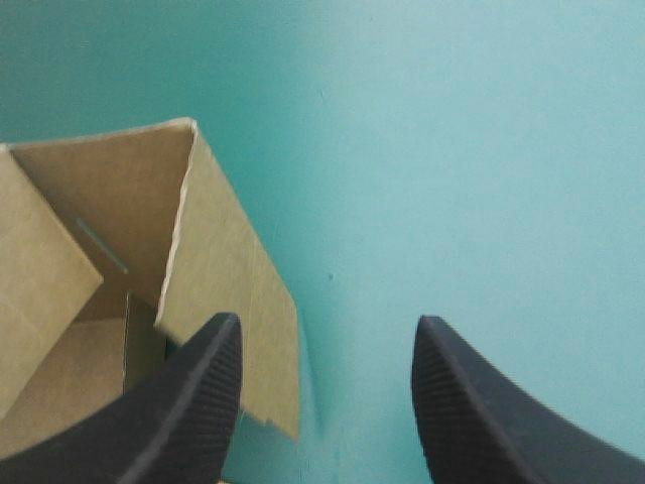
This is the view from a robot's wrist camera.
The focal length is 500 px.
**Given the point at 367,368 and the point at 594,23, return the one farther from the camera.**
the point at 594,23

**depth of the point at 380,295
Answer in millimeters.**
374 millimetres

**What's the camera depth reading for the point at 289,384, in millimeters?**
325 millimetres

**how far is the point at 504,309 from the point at 344,69 in real life
Answer in millimeters.**
254 millimetres

**Estimate the distance between the camera and the point at 504,309. Answer in millimeters.**
356 millimetres

**Could you estimate how far the point at 344,69 is from the camera, in millimeters?**
462 millimetres

